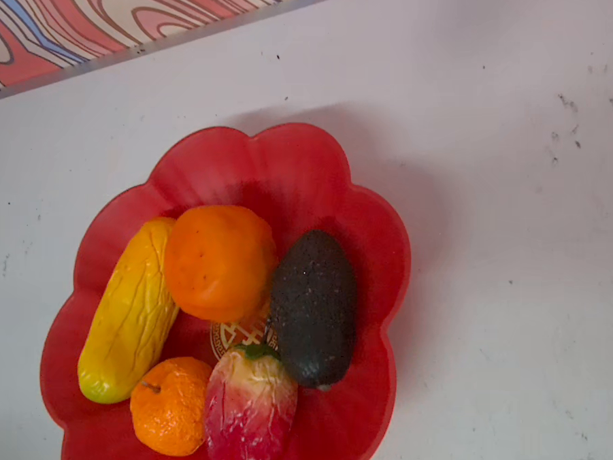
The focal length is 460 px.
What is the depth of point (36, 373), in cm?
37.8
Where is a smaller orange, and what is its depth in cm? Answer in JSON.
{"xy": [166, 403], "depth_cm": 28.0}
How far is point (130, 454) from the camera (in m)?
0.293
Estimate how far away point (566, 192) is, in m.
0.290
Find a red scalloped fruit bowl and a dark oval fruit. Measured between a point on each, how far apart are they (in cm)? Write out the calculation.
Red scalloped fruit bowl: pixel (284, 171), depth: about 33.0 cm
Dark oval fruit: pixel (316, 292), depth: about 26.6 cm
Gap in the image plane: about 7.9 cm
Depth gap = 33.0 - 26.6 = 6.4 cm
Distance = sqrt(gap in the image plane^2 + depth gap^2) = sqrt(7.9^2 + 6.4^2) = 10.2 cm
